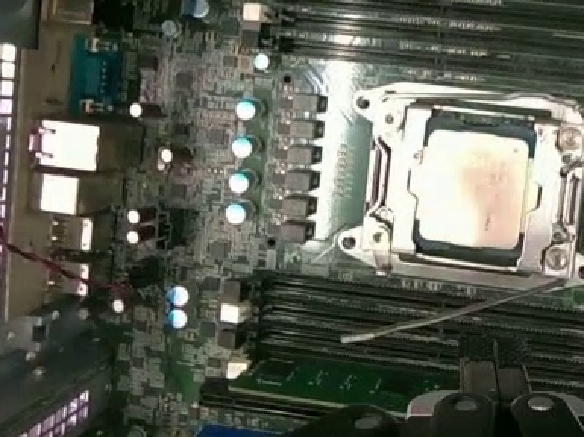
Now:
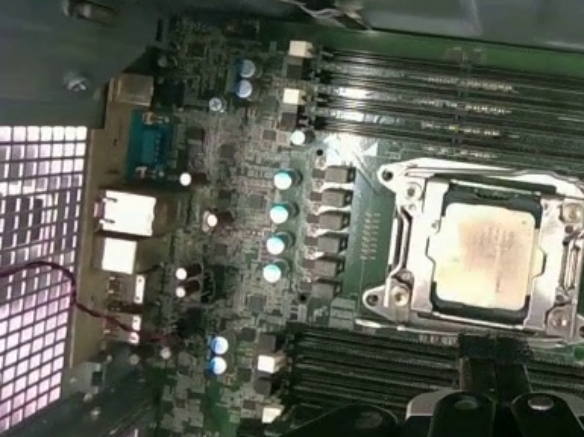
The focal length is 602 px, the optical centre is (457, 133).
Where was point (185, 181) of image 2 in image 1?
[136, 112]
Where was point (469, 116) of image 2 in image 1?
[453, 34]
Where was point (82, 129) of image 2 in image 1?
[10, 48]
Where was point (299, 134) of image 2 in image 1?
[263, 57]
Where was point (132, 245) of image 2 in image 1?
[74, 181]
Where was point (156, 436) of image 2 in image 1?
[112, 399]
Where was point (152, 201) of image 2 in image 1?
[95, 131]
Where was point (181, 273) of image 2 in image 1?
[133, 217]
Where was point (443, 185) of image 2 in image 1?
[425, 112]
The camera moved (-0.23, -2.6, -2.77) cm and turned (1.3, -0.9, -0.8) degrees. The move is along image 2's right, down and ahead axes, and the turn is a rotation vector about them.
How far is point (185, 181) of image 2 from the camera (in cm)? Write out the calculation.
Match in image 1: (136, 112)
Lens distortion: small
Corrected for the turn = (136, 112) rotated by (-1.3, 0.9, 0.8) degrees = (148, 121)
Shift in y = 121 - 181 = -60 px
Pixels from centre = 121 - 133 = -12 px
Depth = (focal length * move down - pixels from centre * move ahead) / shift = (602 * (-2.6) - (-12) * (-2.77)) / (-60) = (-1565.2 - 33.24) / (-60) = -1598.44 / (-60) = 26.6 cm
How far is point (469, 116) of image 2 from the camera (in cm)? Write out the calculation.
Match in image 1: (453, 34)
Lens distortion: small
Corrected for the turn = (453, 34) rotated by (-1.3, 0.9, 0.8) degrees = (464, 48)
Shift in y = 48 - 116 = -68 px
Pixels from centre = 48 - 133 = -85 px
Depth = (focal length * move down - pixels from centre * move ahead) / shift = (602 * (-2.6) - (-85) * (-2.77)) / (-68) = (-1565.2 - 235.45) / (-68) = -1800.65 / (-68) = 26.5 cm
